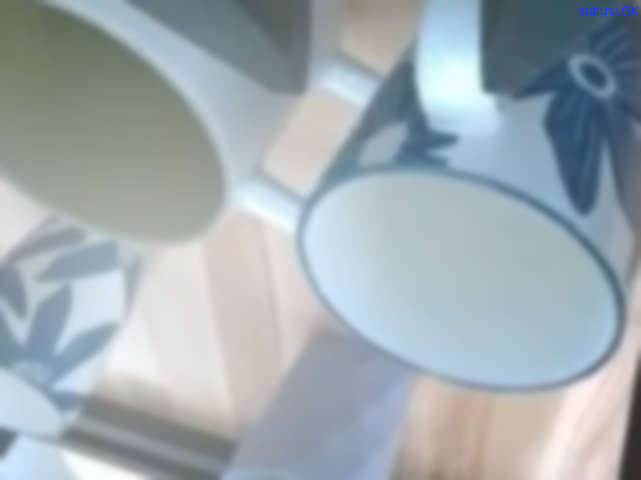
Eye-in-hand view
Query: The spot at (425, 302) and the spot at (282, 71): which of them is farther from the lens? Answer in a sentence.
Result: Of the spot at (425, 302) and the spot at (282, 71), the one farther from the camera is the spot at (425, 302).
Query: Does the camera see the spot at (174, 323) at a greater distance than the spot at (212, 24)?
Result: yes
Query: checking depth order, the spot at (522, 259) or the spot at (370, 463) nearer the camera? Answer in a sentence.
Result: Of the spot at (522, 259) and the spot at (370, 463), nearest the camera position is the spot at (522, 259).
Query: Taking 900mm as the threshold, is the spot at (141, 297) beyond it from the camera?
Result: no
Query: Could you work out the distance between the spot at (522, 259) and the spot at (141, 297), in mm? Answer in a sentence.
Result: The vector from the spot at (522, 259) to the spot at (141, 297) has a length of 412mm.
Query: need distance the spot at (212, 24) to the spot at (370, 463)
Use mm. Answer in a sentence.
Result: In the real scene, the spot at (212, 24) and the spot at (370, 463) are separated by 463mm, point to point.
